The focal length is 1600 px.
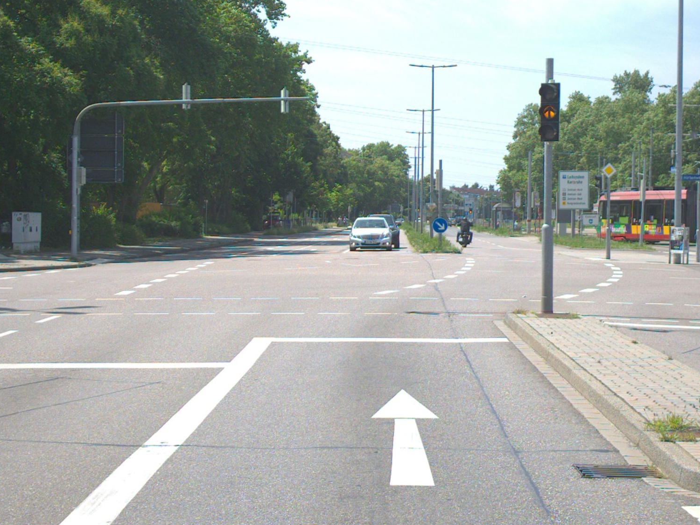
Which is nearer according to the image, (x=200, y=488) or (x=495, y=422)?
(x=200, y=488)

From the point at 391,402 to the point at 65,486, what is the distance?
171 inches

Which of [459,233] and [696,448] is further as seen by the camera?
[459,233]

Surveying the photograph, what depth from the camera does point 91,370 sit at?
15636 mm

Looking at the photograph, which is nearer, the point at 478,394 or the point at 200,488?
the point at 200,488

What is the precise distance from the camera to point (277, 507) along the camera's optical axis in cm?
828

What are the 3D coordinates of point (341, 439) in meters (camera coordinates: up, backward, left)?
(-1.18, -10.77, 0.06)

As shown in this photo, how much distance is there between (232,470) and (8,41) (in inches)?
1846

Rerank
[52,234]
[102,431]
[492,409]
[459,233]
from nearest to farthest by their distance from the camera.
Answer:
[102,431]
[492,409]
[52,234]
[459,233]

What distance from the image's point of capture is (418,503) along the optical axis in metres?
8.43

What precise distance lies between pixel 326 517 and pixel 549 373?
296 inches

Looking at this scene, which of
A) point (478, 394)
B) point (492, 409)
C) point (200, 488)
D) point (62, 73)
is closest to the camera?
point (200, 488)

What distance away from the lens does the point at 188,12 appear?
64392mm

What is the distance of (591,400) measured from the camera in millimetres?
13108

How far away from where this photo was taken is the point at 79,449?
10.3m

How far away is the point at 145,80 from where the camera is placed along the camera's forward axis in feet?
190

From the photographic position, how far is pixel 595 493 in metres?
8.71

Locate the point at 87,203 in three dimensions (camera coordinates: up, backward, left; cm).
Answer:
(237, -6517, 1068)

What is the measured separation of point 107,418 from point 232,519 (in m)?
4.04

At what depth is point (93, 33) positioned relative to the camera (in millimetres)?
56112

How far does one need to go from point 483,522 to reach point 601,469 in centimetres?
197

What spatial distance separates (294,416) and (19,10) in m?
45.4

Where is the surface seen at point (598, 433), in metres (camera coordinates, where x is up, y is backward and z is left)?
(-1.18, -11.03, -1.71)
